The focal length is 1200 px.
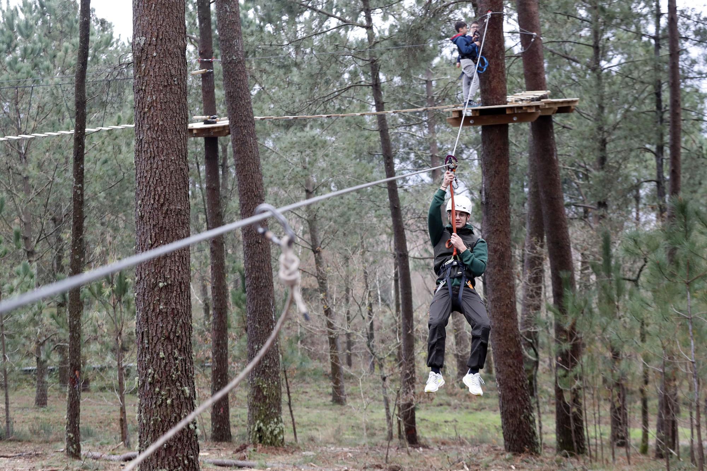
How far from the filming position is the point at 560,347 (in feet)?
66.3

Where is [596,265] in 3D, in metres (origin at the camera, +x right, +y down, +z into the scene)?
(3.94, 0.49, 19.47)

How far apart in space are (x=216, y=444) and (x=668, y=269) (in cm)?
956

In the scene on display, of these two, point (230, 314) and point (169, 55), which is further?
point (230, 314)

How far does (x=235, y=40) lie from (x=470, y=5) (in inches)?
394

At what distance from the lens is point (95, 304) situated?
27.9 m

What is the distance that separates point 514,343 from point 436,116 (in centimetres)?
1263

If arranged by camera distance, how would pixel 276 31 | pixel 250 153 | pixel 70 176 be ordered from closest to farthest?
pixel 250 153
pixel 276 31
pixel 70 176

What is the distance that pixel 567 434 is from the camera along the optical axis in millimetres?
20031

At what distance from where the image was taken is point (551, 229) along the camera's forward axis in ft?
63.5

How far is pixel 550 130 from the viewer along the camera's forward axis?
1925 cm

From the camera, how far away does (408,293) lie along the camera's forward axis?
27.5 meters

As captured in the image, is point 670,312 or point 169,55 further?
point 670,312

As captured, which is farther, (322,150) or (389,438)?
(322,150)

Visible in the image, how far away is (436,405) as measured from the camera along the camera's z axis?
136ft

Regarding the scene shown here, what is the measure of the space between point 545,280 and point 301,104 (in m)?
20.6

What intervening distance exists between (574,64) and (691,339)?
13875 mm

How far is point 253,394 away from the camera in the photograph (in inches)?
771

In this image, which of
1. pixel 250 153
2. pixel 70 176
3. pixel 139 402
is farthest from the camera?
pixel 70 176

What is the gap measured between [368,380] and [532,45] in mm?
13596

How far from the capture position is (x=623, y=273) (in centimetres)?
2147

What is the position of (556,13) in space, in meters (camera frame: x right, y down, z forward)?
(4.04, -4.40, 23.84)

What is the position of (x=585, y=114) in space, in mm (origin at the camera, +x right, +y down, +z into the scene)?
(5253, -2740, 27250)
